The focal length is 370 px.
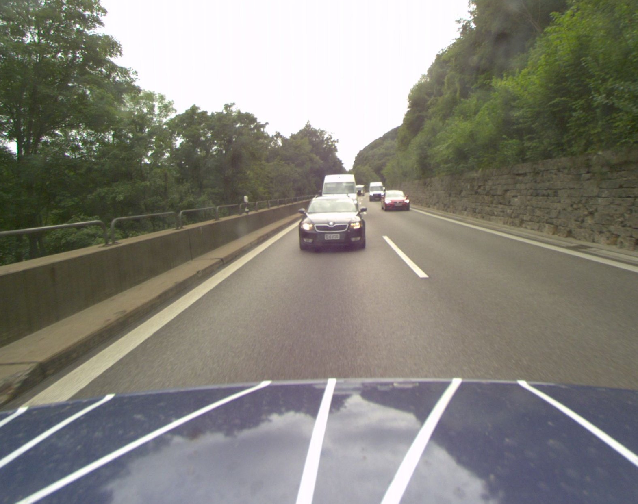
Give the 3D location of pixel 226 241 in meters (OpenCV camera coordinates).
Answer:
(-2.65, -0.35, 10.86)

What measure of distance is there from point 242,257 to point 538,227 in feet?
29.1

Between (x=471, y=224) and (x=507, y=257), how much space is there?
7.89m

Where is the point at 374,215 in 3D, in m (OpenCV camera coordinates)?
(3.50, -2.36, 23.14)

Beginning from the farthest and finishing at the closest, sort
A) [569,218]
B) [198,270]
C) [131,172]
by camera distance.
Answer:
[131,172]
[569,218]
[198,270]

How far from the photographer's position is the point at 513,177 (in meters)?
13.3

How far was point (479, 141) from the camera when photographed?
17863 millimetres

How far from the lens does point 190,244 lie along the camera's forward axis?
836cm

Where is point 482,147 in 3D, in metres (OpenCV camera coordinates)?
(7.89, -5.01, 17.01)

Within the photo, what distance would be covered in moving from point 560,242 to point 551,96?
423 cm

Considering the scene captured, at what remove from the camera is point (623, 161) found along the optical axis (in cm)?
790

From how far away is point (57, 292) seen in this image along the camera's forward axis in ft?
15.1

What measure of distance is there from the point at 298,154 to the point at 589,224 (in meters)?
54.6

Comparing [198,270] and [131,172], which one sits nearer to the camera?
[198,270]

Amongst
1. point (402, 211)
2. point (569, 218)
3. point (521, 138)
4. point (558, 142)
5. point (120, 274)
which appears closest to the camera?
point (120, 274)

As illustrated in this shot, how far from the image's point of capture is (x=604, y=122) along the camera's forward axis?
8524mm

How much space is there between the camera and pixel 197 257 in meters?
8.71

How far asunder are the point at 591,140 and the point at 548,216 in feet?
7.80

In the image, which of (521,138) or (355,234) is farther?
(521,138)

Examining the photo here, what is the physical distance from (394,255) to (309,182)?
60066 mm

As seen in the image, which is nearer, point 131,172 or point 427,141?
point 131,172

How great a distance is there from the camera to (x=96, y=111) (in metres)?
15.6

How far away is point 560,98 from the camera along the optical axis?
9.70m
